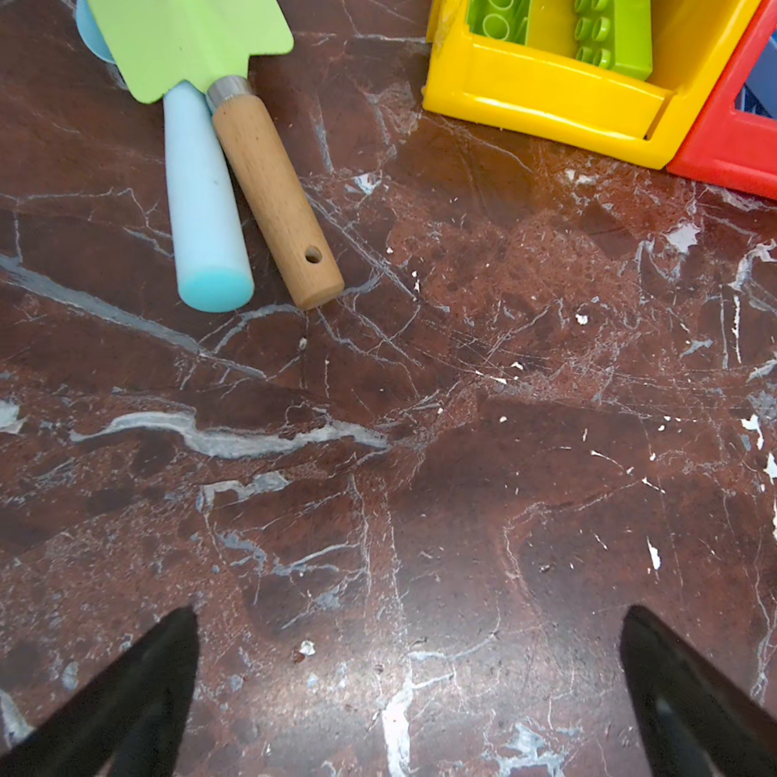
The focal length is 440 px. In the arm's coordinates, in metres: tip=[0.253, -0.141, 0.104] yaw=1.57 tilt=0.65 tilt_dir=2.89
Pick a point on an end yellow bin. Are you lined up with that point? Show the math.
End yellow bin: at (520, 87)
Going straight down, the gripper lands at: (361, 552)
Error right in the image ≈ 0.061 m
Error up in the image ≈ 0.184 m
Image right, in the arm's axes = (cos(yaw), sin(yaw)) = (cos(1.57), sin(1.57)) = (0.001, 1.000)
Image up, in the arm's axes = (-sin(yaw), cos(yaw)) = (-1.000, 0.001)
Move = error right × image right + error up × image up = 0.061 × (0.001, 1.000) + 0.184 × (-1.000, 0.001) = (-0.184, 0.061) m
Goal = tip + move = (0.253, -0.141) + (-0.184, 0.061) = (0.069, -0.080) m
Distance to move = √((-0.184)² + 0.061²) = 0.194 m
Lined up (within 0.02 m)? 0.194 ≥ 0.02, so no
